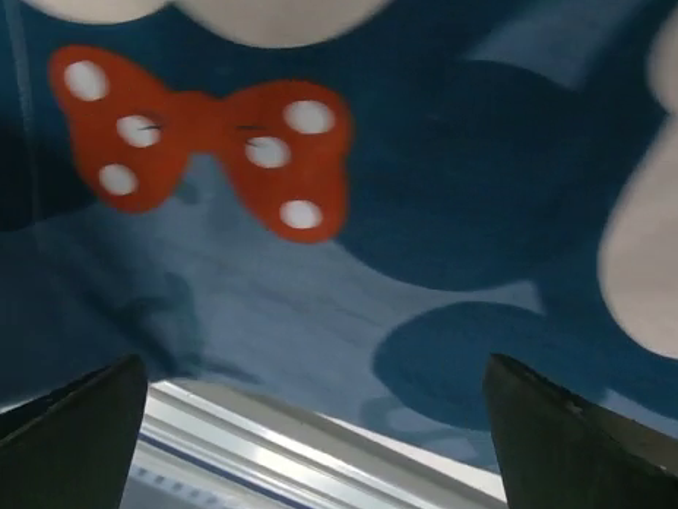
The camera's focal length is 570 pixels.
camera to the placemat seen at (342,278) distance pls about 16.9 centimetres
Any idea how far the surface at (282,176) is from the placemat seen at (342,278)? about 3.8 centimetres
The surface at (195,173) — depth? about 15.3 centimetres
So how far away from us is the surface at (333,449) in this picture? about 25.6 centimetres
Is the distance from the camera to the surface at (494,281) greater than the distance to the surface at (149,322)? no
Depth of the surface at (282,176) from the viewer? about 14.7 centimetres
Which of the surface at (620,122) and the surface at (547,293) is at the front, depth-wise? the surface at (620,122)
